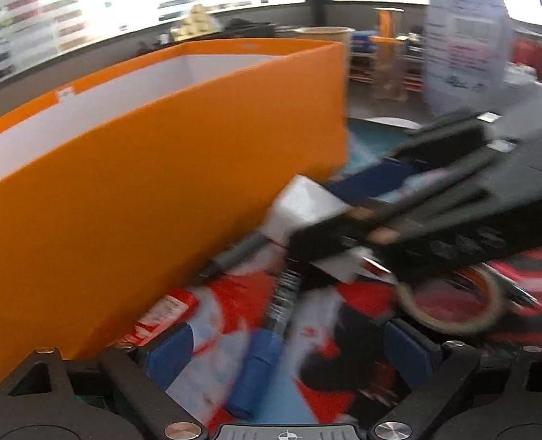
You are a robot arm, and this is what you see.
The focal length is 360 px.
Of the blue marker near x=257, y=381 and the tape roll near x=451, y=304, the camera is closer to the blue marker.
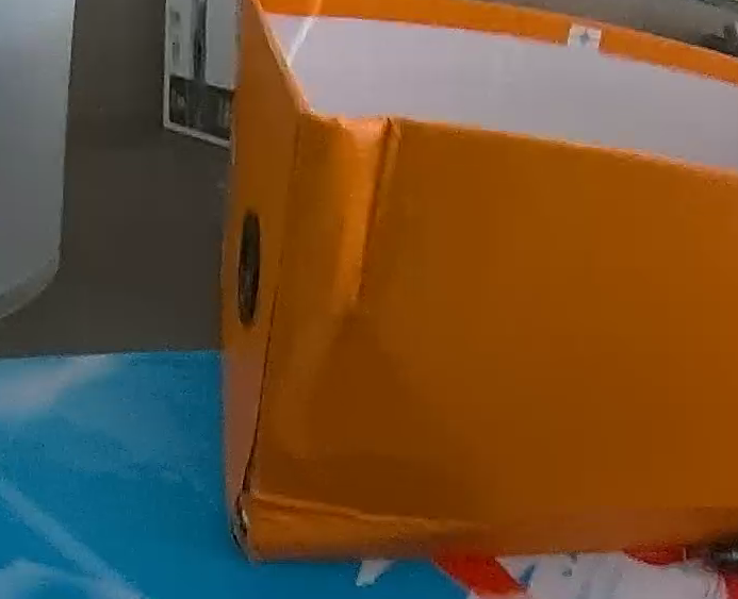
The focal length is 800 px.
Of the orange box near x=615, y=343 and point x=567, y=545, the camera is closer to the orange box near x=615, y=343.
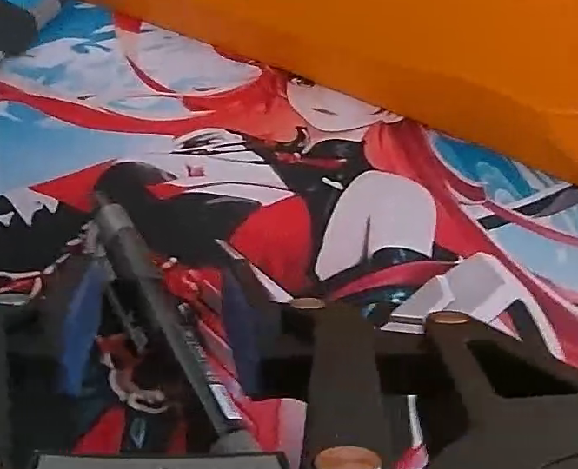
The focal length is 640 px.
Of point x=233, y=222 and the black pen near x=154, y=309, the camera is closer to the black pen near x=154, y=309.
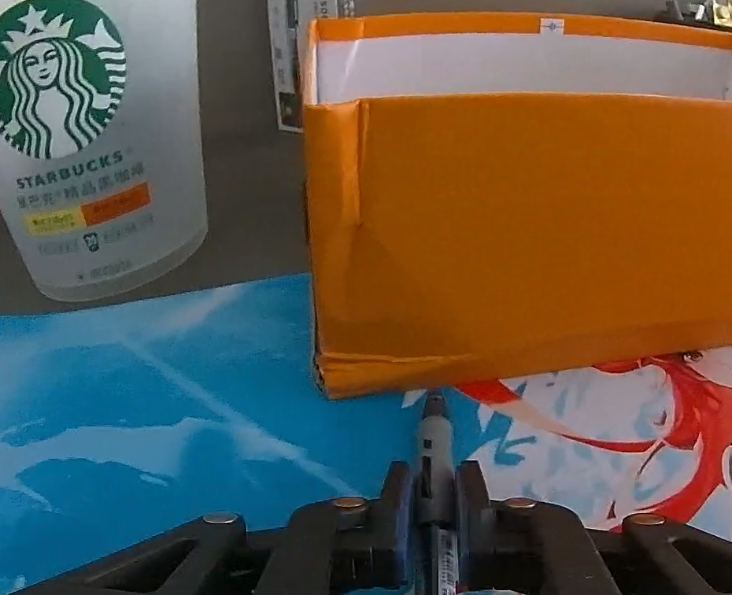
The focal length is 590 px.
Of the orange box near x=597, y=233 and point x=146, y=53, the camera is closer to the orange box near x=597, y=233.
